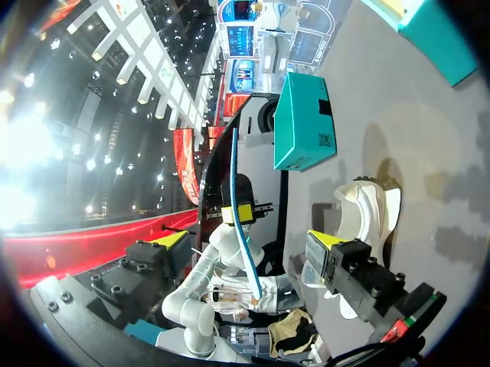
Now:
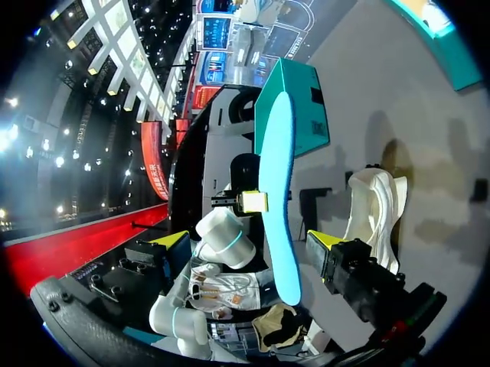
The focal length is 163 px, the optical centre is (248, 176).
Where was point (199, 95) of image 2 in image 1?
[230, 103]
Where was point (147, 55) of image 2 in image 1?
[175, 65]
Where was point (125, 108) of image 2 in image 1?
[157, 116]
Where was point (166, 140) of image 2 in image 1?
[199, 147]
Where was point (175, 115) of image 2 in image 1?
[207, 122]
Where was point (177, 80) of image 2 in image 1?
[207, 88]
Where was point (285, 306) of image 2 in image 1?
[302, 313]
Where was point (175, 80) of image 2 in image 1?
[206, 88]
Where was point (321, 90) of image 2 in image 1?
[329, 101]
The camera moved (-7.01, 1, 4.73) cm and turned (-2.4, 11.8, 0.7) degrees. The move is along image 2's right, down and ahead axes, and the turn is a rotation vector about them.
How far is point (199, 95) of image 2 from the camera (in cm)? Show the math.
Match in image 1: (230, 103)
Lens distortion: too large to triangulate
Depth by eye ≈ 624.6 cm
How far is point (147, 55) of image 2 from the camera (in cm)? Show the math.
Match in image 1: (175, 65)
Lens distortion: too large to triangulate
Depth by eye ≈ 460.4 cm
